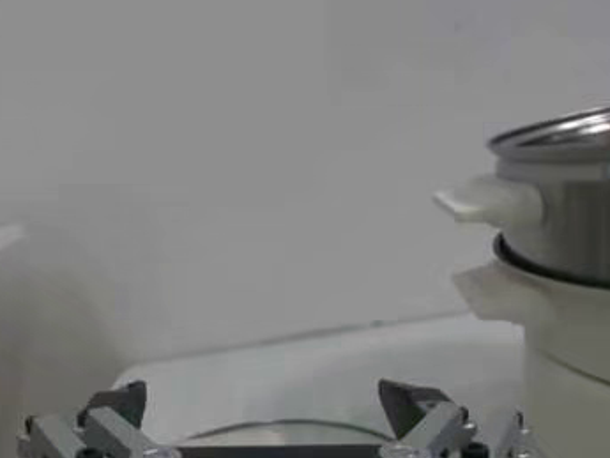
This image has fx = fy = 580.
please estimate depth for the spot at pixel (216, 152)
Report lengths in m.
About 0.69 metres from the camera.
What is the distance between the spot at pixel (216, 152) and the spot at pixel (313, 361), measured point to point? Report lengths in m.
Just about 0.27 metres.
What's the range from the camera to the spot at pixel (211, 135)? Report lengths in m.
Approximately 0.68 metres.
